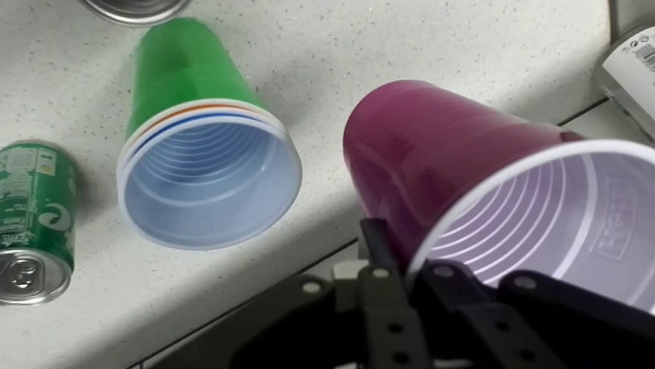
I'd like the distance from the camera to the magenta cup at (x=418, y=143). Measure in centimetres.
About 16.0cm.

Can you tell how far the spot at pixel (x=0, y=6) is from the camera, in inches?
I'd estimate 11.1in.

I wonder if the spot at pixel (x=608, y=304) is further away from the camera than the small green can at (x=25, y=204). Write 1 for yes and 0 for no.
0

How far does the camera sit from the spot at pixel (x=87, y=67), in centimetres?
Approximately 32.3cm.

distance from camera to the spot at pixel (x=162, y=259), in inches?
I'd say 19.1in.

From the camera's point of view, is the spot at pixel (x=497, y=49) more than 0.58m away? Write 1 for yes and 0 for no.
0

